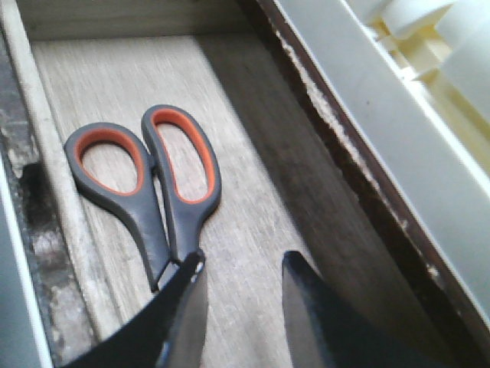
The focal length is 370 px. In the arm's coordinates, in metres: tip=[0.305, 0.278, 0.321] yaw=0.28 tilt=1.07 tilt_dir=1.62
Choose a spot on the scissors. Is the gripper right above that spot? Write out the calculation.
Scissors: pixel (148, 179)
Spot straight below the gripper: (192, 339)
Offset right in the picture ≈ -0.031 m
Offset up in the picture ≈ 0.072 m
Picture right, in the arm's axes = (cos(yaw), sin(yaw)) = (cos(0.28), sin(0.28)) = (0.961, 0.276)
Picture up, in the arm's axes = (-sin(yaw), cos(yaw)) = (-0.276, 0.961)
Move = offset right · picture right + offset up · picture up = -0.031 · (0.961, 0.276) + 0.072 · (-0.276, 0.961) = (-0.050, 0.061) m
New position = tip + move = (0.305, 0.278) + (-0.050, 0.061) = (0.255, 0.339) m
Length of the move = √((-0.050)² + 0.061²) = 0.079 m
Lined up (within 0.02 m)? 0.079 ≥ 0.02, so no
